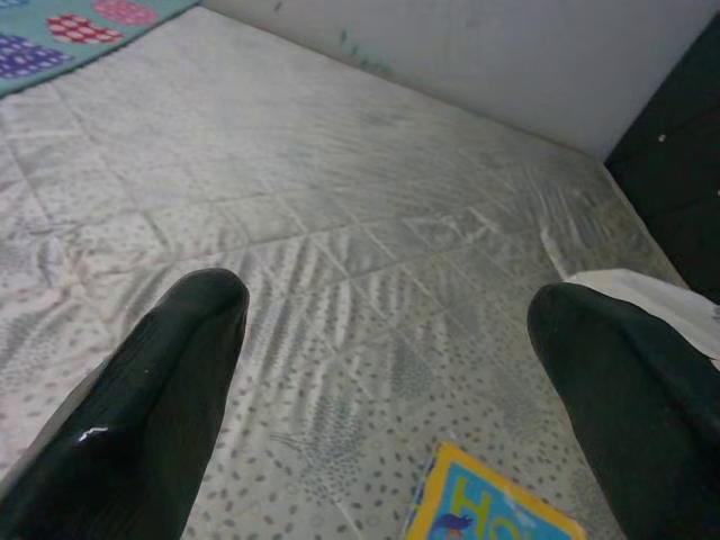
**Question:** depth check: the point at x=241, y=60 vs the point at x=250, y=492, which is farther
**Answer:** It's the point at x=241, y=60.

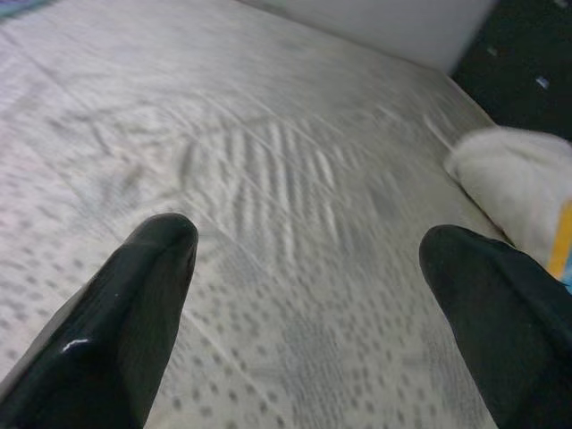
**Question:** depth check: the point at x=245, y=32 vs the point at x=477, y=138, which is farther
**Answer:** It's the point at x=245, y=32.

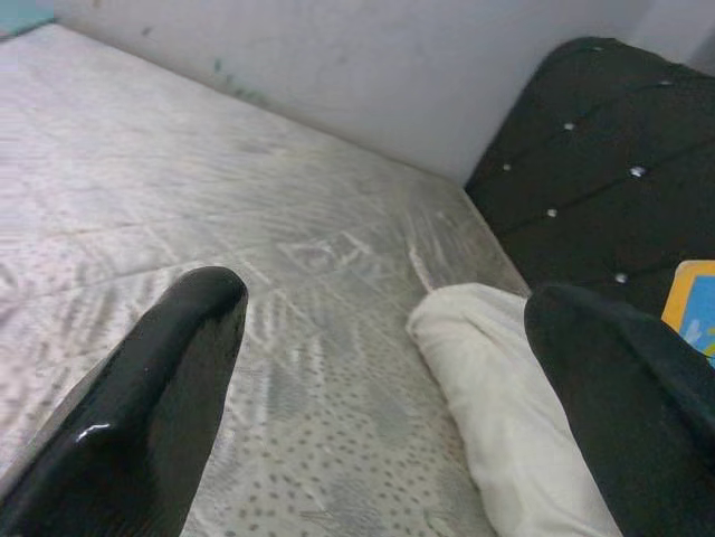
**Question:** depth check: the point at x=618, y=207 vs the point at x=218, y=388, which is farther
**Answer:** It's the point at x=618, y=207.

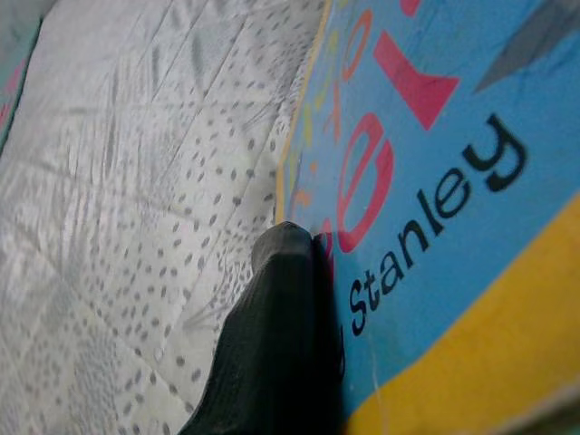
**Question:** depth check: the point at x=383, y=159 vs the point at x=148, y=304, which is farther
**Answer:** It's the point at x=148, y=304.

